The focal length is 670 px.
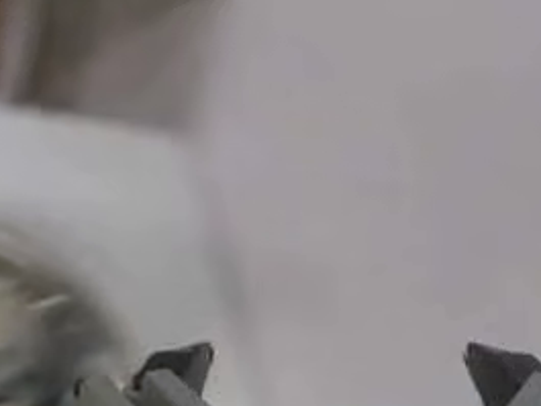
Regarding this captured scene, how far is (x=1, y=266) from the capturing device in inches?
16.28

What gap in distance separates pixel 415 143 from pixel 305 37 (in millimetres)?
227

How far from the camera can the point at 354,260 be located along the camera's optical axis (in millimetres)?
560

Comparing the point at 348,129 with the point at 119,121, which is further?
the point at 119,121

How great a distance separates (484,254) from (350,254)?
15.8cm

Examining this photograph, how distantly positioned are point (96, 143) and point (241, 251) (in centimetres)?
23.6

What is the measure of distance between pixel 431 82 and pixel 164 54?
654mm

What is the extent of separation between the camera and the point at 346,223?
1.888 feet

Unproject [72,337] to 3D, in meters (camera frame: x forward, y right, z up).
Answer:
(0.397, -0.114, -0.078)

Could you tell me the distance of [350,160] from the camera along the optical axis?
58.4cm

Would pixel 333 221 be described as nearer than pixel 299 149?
Yes

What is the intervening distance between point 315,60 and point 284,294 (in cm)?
23.3

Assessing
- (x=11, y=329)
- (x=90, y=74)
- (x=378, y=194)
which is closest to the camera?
(x=11, y=329)

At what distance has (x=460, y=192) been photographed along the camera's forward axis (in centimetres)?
45.2

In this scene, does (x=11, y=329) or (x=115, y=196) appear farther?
(x=115, y=196)

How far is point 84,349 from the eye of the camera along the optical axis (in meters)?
0.39

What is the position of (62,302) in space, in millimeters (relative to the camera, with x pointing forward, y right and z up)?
(400, -121, -58)

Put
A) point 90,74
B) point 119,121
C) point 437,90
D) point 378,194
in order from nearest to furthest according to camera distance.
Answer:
point 437,90
point 378,194
point 119,121
point 90,74

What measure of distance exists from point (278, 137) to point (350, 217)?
0.17 m

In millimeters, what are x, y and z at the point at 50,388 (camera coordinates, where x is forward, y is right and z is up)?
(418, -134, -113)

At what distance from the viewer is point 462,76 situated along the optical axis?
1.520 ft

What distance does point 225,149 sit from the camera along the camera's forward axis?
828mm

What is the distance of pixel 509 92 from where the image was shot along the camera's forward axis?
42.1cm
